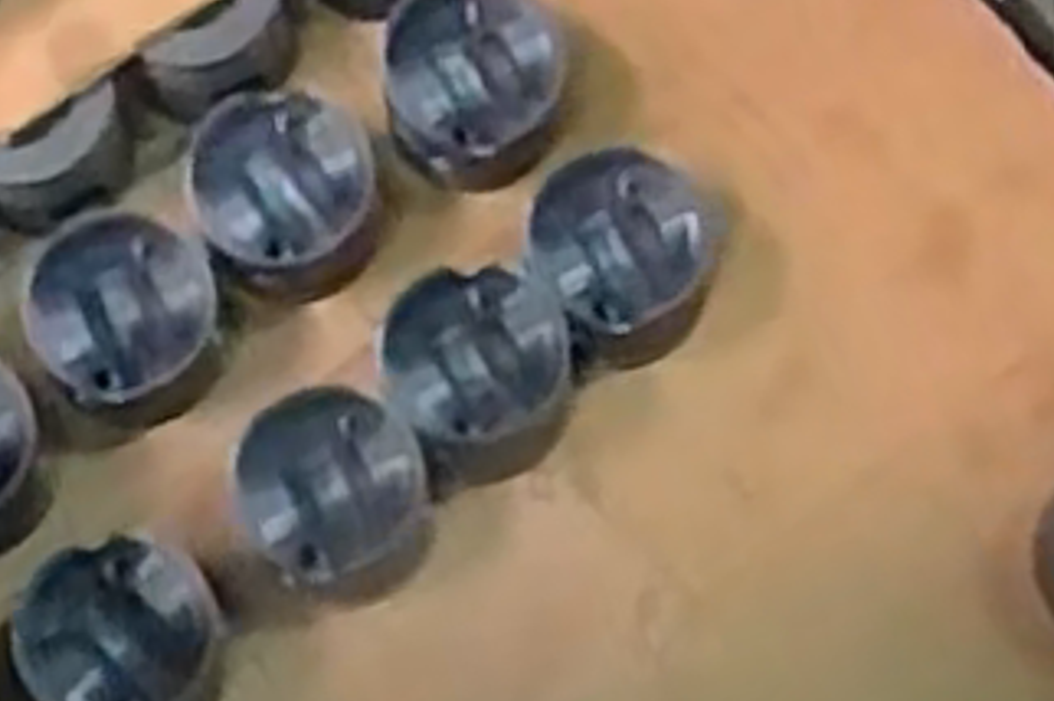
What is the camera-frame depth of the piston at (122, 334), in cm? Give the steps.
Edge pixels: (123, 209), (123, 432)
True span parallel to the image plane ≈ 11.0 cm
Span in the image = 432 − 209 = 223 px
Focal length ≈ 2030 px
Depth = focal length × true span / span in the image = 2030 × 11.0 / 223 = 100.1 cm
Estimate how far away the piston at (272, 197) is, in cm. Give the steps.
Edge pixels: (286, 89), (286, 303)
True span parallel to the image plane ≈ 10.8 cm
Span in the image = 303 − 89 = 214 px
Depth = focal length × true span / span in the image = 2030 × 10.8 / 214 = 102.4 cm
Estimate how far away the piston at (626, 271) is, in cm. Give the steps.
Edge pixels: (623, 146), (623, 370)
True span parallel to the image plane ≈ 11.0 cm
Span in the image = 370 − 146 = 224 px
Depth = focal length × true span / span in the image = 2030 × 11.0 / 224 = 99.7 cm
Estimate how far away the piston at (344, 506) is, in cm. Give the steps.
Edge pixels: (331, 386), (331, 602)
True span parallel to the image plane ≈ 10.2 cm
Span in the image = 602 − 386 = 216 px
Depth = focal length × true span / span in the image = 2030 × 10.2 / 216 = 95.9 cm
